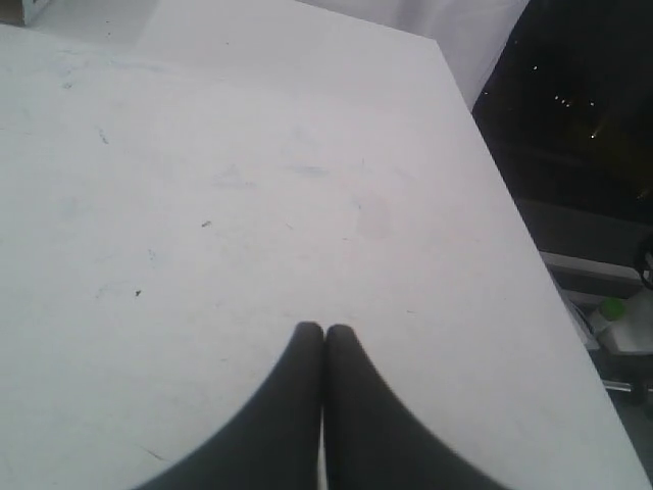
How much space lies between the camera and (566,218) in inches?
64.21

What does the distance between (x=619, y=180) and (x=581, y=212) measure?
17.5 cm

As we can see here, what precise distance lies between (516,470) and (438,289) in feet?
0.329

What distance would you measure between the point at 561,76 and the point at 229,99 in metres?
1.410

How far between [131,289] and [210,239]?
0.051 metres

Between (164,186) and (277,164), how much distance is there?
7.7cm

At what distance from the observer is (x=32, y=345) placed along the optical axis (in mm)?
203

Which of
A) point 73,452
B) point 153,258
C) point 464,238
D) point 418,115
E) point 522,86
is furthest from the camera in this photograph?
point 522,86

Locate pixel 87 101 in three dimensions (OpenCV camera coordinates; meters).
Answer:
(-0.153, -0.080, 0.327)

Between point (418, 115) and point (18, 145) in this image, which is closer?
point (18, 145)

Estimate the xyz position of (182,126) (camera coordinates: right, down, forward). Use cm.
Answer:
(-9.6, -6.7, 33.7)

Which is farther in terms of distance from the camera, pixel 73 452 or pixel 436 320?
pixel 436 320

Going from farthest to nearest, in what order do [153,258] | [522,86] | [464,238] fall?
1. [522,86]
2. [464,238]
3. [153,258]

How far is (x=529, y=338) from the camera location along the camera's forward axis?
28.3 cm

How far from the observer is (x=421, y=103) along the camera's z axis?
469mm

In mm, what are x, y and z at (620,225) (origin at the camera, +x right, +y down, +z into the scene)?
(983, -3, 1688)

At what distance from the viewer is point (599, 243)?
1.588 m

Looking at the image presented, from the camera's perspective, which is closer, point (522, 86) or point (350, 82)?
point (350, 82)

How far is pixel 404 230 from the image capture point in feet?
1.055

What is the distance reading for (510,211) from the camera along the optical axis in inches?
14.92

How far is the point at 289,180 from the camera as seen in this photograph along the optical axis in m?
0.326

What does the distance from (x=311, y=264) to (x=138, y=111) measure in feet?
0.531

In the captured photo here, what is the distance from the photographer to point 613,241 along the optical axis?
5.292 ft
